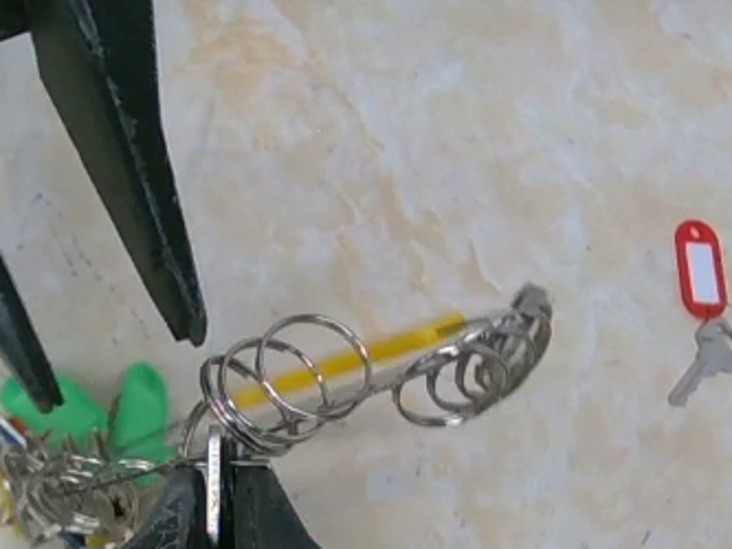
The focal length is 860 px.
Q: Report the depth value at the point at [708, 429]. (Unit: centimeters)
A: Around 39.7 centimeters.
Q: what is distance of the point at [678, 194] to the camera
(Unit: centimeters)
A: It's 43.5 centimeters away.
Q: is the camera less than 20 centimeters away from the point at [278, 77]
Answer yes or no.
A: no
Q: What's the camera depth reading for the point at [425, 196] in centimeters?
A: It's about 37.8 centimeters away.
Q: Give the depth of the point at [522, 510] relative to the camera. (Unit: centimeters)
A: That's 34.7 centimeters.
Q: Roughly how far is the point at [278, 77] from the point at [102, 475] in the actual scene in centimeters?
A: That's roughly 18.4 centimeters.
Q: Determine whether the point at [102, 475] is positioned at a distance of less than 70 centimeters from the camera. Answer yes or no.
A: yes
